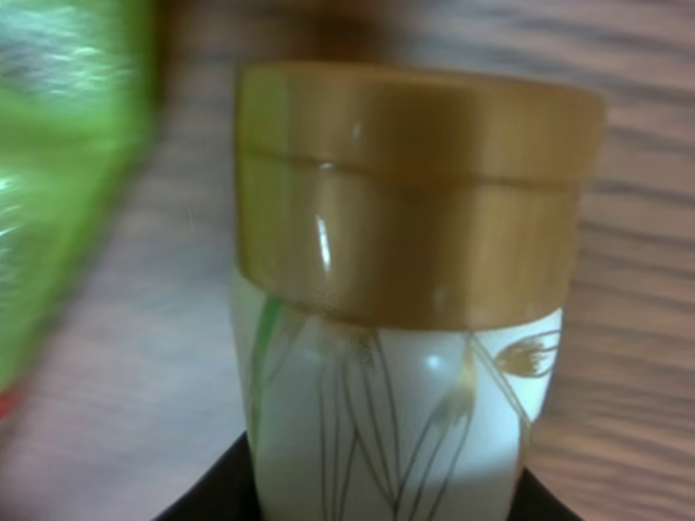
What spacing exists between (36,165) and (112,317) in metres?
0.037

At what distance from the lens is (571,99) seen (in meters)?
0.089

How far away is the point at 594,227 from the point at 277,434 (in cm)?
7.9

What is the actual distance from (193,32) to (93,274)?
0.187 ft

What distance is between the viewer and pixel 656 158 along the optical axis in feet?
0.308

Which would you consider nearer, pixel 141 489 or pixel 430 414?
pixel 430 414

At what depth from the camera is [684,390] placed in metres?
0.119

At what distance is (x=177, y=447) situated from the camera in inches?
5.07

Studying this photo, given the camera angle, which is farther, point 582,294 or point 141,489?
point 141,489

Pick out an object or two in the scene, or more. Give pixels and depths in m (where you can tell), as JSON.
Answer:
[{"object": "green packet", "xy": [10, 217], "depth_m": 0.101}, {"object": "table", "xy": [691, 290], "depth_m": 0.107}, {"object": "gold cap", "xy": [417, 188]}, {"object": "white tube", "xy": [394, 418], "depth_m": 0.066}]

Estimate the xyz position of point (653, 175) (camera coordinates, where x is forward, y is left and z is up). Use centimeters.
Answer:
(9.5, -6.5, 1.8)

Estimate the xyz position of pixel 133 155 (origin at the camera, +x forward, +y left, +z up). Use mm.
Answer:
(95, 43, 21)

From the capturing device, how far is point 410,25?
0.085 m

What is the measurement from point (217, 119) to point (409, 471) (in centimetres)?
7.1

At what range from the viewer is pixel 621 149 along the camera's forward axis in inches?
3.67

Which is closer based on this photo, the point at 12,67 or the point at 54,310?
the point at 12,67

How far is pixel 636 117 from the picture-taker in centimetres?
9.1

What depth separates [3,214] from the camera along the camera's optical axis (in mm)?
101
